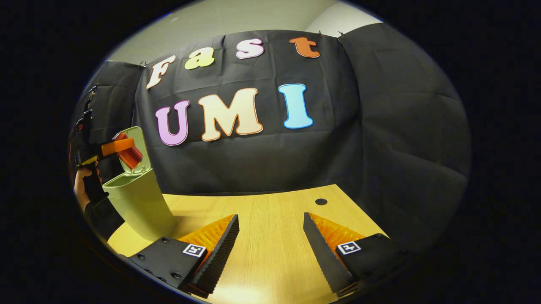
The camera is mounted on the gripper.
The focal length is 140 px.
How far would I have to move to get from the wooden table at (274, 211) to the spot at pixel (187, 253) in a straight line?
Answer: Looks like 526 millimeters.
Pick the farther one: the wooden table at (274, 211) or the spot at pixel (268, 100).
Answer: Farther: the spot at pixel (268, 100)
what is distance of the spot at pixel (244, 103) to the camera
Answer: About 709 millimeters.
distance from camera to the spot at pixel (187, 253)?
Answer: Roughly 58 millimeters from the viewpoint.
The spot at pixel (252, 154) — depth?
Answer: Around 774 millimeters.
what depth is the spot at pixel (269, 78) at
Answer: Maybe 671 millimeters.
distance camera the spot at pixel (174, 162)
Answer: It's about 789 millimeters away.
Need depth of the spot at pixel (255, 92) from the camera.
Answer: 693 millimeters or so.
